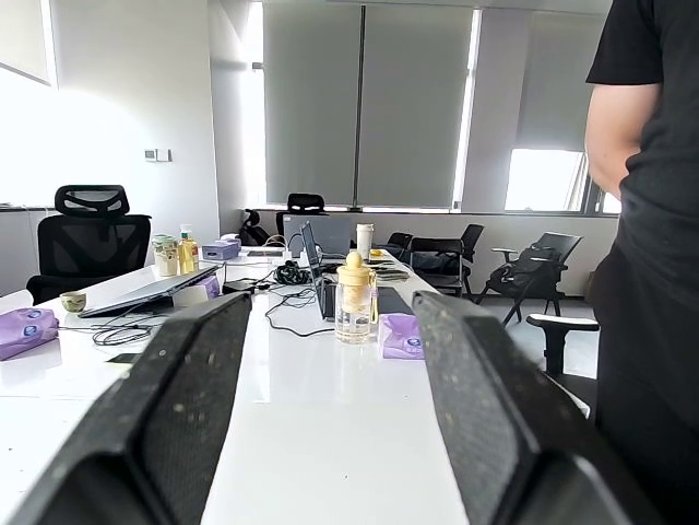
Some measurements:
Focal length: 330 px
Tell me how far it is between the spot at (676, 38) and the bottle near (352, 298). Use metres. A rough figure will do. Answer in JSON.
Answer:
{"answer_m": 0.57}
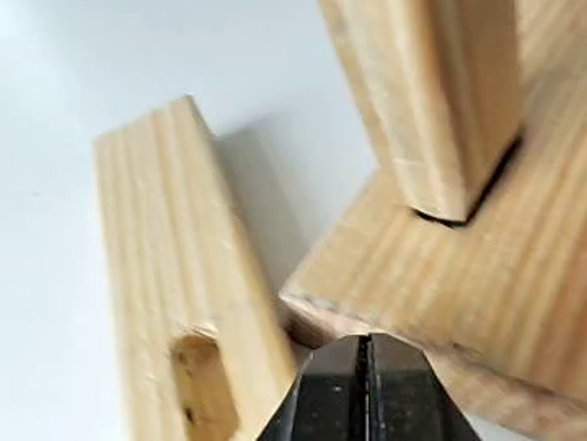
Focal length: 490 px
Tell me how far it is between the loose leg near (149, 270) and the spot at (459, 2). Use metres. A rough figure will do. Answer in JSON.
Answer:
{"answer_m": 0.10}
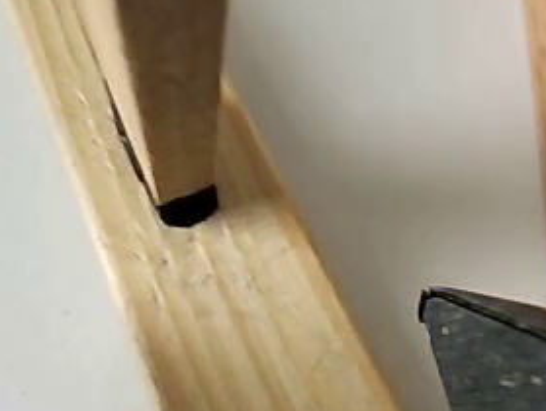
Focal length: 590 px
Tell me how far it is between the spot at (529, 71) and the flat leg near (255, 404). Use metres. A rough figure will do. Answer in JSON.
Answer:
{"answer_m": 0.11}
